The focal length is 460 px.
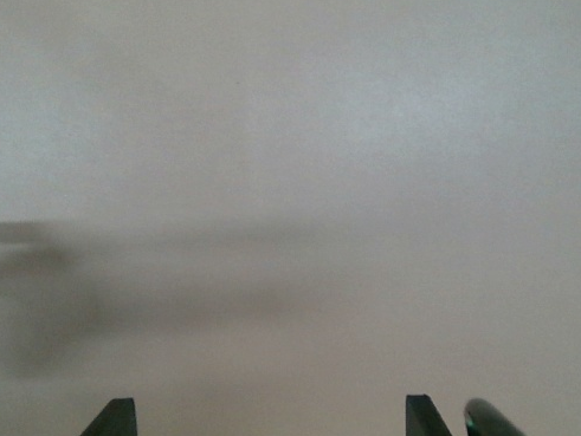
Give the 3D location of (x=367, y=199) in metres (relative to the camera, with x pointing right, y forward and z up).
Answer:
(0.104, 0.617, 0.025)

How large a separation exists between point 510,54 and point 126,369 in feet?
2.270

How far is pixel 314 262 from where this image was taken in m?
0.637

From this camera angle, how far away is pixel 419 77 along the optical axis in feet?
1.933

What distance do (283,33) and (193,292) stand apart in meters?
0.375

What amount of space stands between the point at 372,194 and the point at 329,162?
71 millimetres

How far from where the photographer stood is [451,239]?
0.614 metres

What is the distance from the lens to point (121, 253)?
26.07 inches

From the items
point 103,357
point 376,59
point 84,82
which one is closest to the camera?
point 376,59

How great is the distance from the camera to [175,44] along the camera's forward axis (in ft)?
2.018

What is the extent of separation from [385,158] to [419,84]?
0.340 feet

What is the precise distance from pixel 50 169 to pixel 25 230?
10.0cm

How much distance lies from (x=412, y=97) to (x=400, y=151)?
0.232 feet

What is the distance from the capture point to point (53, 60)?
63.5 centimetres

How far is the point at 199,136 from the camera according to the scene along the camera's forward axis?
2.060 feet

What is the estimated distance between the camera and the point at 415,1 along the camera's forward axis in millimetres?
578

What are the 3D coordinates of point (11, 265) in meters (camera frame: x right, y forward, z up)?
(-0.414, 0.682, -0.071)

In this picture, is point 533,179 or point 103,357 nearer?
point 533,179

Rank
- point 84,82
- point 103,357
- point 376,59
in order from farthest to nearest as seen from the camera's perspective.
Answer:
1. point 103,357
2. point 84,82
3. point 376,59

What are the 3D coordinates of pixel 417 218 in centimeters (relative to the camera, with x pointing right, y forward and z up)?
(17.1, 61.4, 0.0)

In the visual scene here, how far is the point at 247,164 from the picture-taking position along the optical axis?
62.6cm

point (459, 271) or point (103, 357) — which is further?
point (103, 357)

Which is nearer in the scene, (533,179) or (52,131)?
(533,179)
